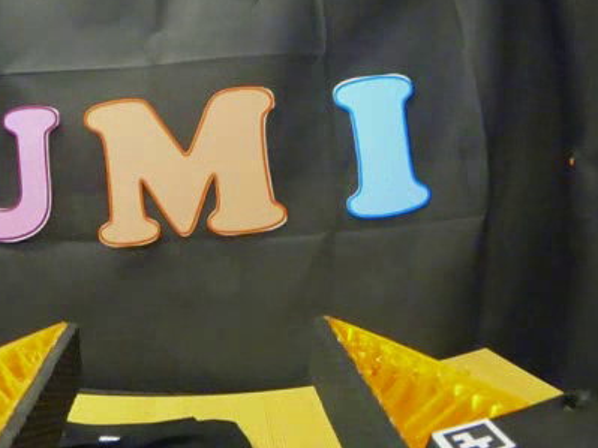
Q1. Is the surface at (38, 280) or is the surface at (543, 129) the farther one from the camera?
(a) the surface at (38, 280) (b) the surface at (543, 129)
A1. b

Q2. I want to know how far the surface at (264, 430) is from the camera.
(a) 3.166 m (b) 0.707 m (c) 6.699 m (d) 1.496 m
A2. b

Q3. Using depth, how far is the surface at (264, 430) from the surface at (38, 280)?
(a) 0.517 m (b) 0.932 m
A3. a

